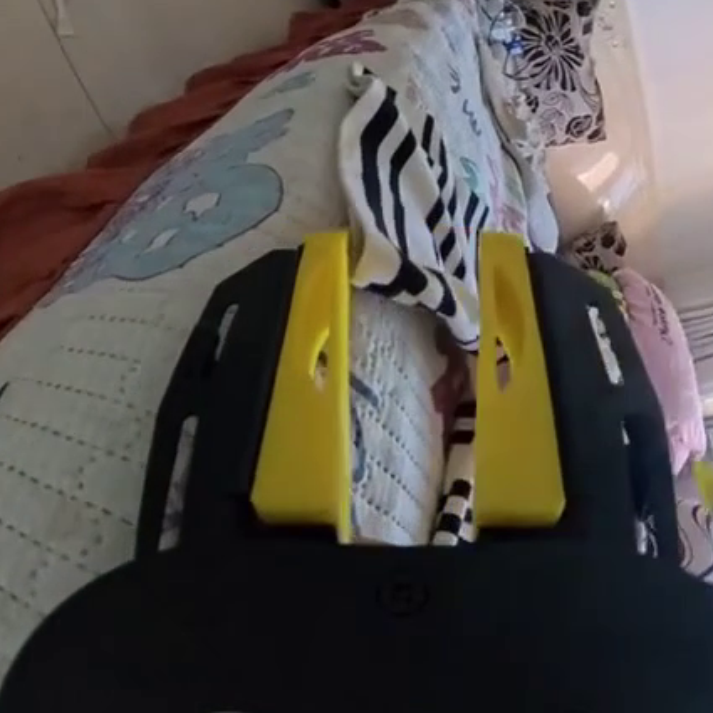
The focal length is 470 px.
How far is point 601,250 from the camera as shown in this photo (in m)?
2.214

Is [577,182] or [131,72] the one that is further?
[577,182]

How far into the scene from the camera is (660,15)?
4.862 feet

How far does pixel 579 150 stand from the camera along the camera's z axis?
6.541ft

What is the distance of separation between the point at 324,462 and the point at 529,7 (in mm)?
1970

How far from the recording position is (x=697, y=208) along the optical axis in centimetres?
216.6

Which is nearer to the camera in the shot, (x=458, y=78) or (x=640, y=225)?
(x=458, y=78)

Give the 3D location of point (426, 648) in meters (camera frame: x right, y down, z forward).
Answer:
(0.007, 0.035, 0.051)

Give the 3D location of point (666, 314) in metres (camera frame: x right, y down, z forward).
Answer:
(1.439, -0.123, 1.908)

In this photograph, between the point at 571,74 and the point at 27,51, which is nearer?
the point at 27,51

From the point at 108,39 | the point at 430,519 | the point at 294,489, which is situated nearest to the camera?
the point at 294,489

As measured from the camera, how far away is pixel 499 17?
123.7 centimetres

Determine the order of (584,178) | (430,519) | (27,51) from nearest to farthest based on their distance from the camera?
(430,519), (27,51), (584,178)

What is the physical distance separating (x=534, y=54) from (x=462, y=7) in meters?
0.671

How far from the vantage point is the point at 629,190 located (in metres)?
2.156

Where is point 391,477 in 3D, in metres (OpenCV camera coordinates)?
(0.014, 0.052, 0.203)

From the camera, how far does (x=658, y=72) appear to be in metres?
1.686

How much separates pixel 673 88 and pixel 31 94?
2.558 metres

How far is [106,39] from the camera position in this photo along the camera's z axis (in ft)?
2.034

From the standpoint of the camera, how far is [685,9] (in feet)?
4.639

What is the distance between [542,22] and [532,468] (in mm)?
1932

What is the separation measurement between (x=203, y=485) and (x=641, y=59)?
8.289ft

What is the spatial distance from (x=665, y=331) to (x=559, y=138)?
3.295 feet
